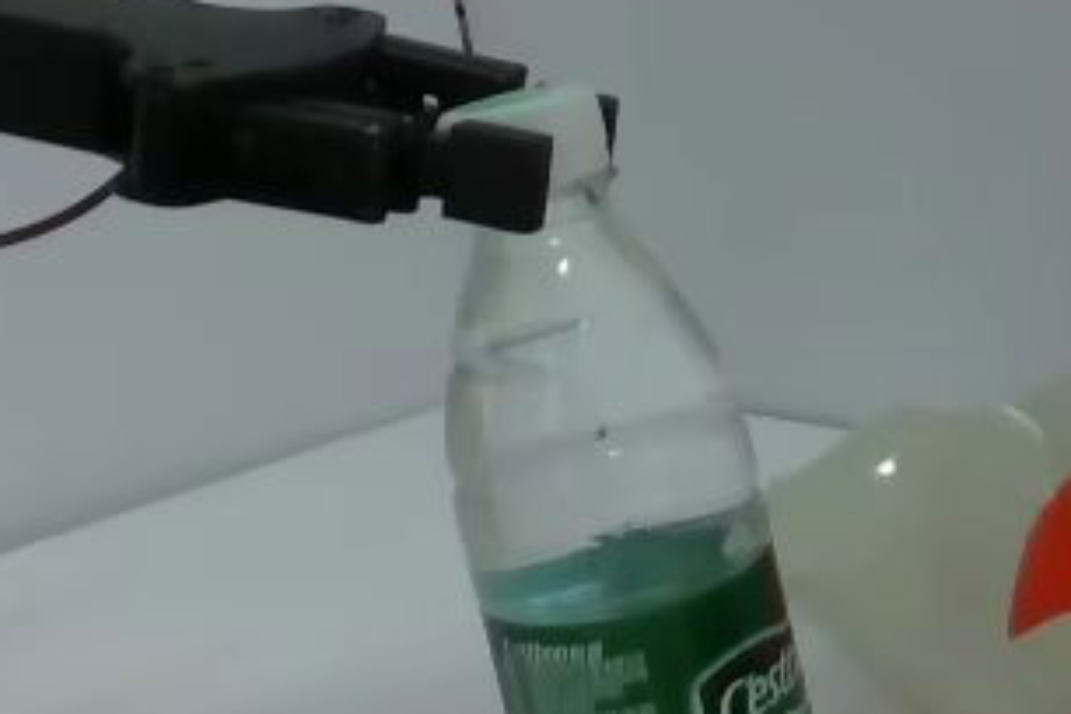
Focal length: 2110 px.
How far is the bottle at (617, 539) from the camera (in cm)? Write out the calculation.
Actual size ~ 5.6 cm
Endpoints: (474, 572), (761, 507)
Size in the image = sqrt((761 - 474)**2 + (572 - 507)**2) = 294 px
Distance = focal length * actual size / size in the image = 2110 * 5.6 / 294 = 40.2 cm
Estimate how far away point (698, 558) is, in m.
0.388
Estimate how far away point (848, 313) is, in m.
0.816
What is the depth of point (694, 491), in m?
0.389
